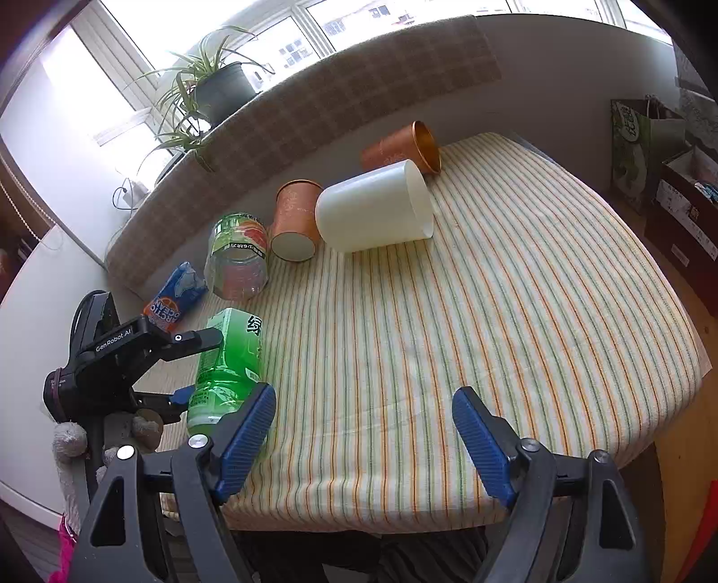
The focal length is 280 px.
Straight-line distance, the white cup at pixel x=374, y=212 to the striped cloth at pixel x=494, y=314?

12.3 centimetres.

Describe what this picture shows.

A hand-held gripper holds a container at the side of a table with a striped cloth, with several cups, another container and a small packet nearby, in front of a windowsill with a potted plant.

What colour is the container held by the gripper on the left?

Bright green

